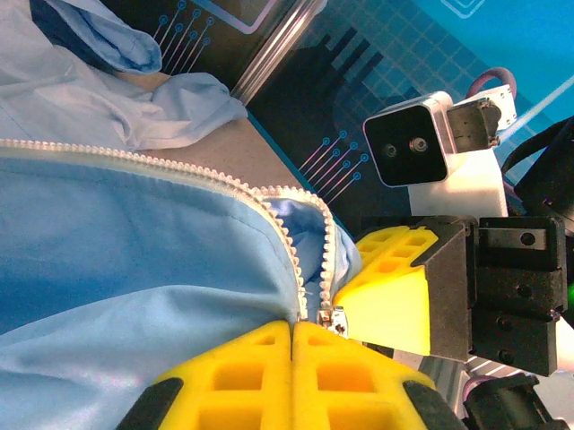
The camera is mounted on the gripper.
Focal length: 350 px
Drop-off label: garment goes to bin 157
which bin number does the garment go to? Bin 157
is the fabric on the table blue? Yes, it's light blue.
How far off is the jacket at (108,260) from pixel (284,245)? Best guess: 6.8 cm.
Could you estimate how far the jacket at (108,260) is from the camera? 12.5 cm, roughly.
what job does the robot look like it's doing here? Working a zipper on a garment
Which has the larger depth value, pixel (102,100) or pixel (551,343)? Pixel (102,100) is further.
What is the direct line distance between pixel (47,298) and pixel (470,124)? I'd say 19.8 cm.
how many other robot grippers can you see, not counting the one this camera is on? One
